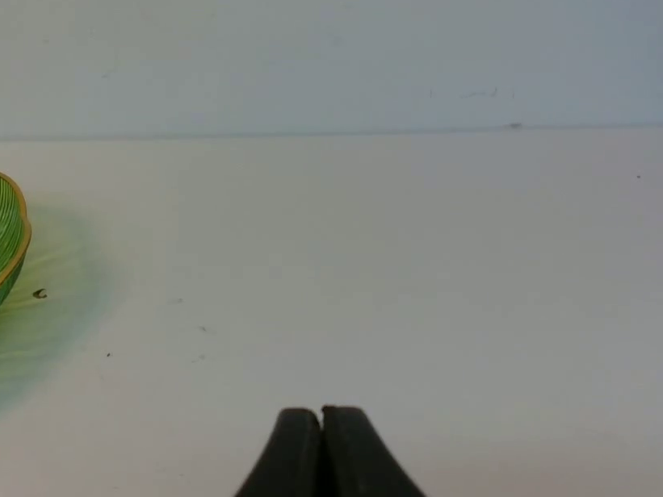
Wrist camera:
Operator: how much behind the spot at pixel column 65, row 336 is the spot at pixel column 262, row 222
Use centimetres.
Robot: Along the depth axis, the spot at pixel column 262, row 222 lies beyond the spot at pixel column 65, row 336 by 9.3cm.
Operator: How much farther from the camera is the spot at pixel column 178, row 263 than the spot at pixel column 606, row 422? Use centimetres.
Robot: The depth of the spot at pixel column 178, row 263 minus the depth of the spot at pixel column 606, row 422 comes out to 11.0cm.
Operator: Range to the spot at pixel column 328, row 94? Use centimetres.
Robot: From where the picture was taken, the spot at pixel column 328, row 94 is about 55.6cm away.
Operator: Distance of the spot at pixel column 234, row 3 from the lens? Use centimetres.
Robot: As far as I can tell, the spot at pixel column 234, row 3 is 51.6cm from the camera.
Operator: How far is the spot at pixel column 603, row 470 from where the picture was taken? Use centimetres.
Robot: In camera coordinates, the spot at pixel column 603, row 470 has a depth of 29.0cm.
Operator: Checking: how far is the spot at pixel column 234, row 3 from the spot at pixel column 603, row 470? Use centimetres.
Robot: The distance separating the spot at pixel column 234, row 3 and the spot at pixel column 603, row 470 is roughly 38.5cm.
